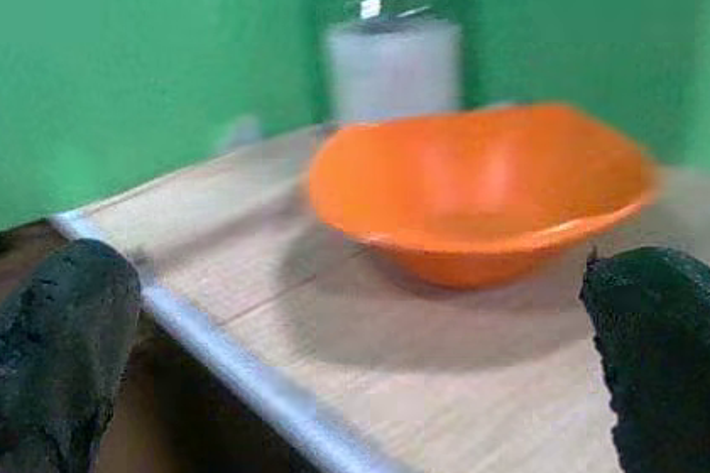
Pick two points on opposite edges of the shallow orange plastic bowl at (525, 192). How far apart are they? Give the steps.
Actual size ≈ 17.8 cm
Edge pixels: (320, 216), (655, 178)
Apparent size = √((655 - 320)² + (216 - 178)²) = 337 px
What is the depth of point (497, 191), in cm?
44.5
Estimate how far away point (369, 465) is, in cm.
27.6
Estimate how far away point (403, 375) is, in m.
0.323
